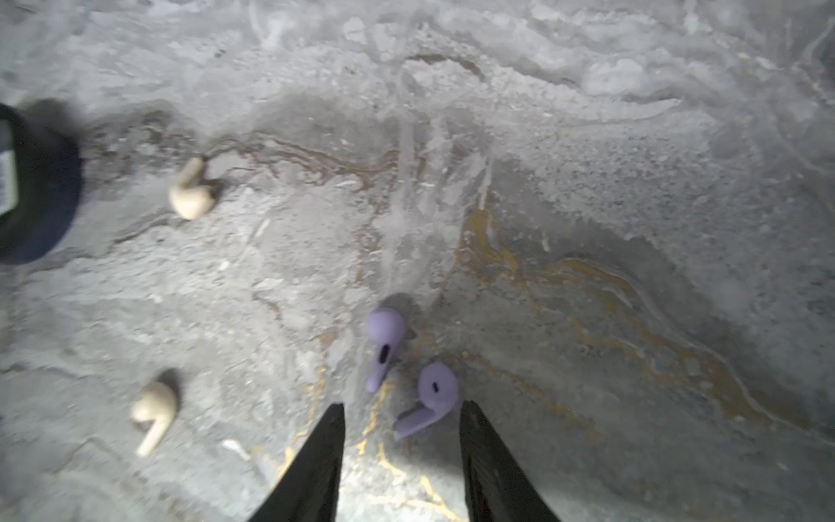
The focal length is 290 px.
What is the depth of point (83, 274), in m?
0.158
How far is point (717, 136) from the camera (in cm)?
11.7
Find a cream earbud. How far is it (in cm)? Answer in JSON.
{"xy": [155, 408], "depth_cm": 13.3}
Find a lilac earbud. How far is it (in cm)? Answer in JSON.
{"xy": [436, 381], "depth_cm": 11.5}
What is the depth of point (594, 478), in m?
0.109
